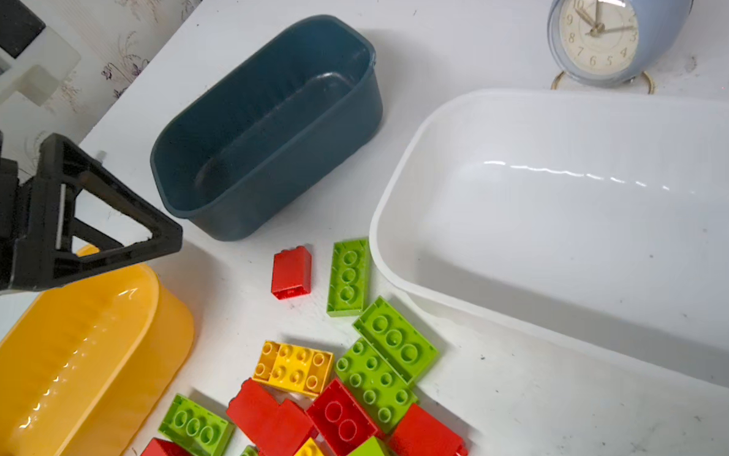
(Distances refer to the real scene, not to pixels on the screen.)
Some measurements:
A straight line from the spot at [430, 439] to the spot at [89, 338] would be 0.382 m long.
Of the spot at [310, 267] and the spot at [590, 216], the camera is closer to the spot at [590, 216].
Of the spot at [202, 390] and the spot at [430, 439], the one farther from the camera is the spot at [202, 390].
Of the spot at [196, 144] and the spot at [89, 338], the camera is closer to the spot at [89, 338].
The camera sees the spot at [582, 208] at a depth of 0.315 m.
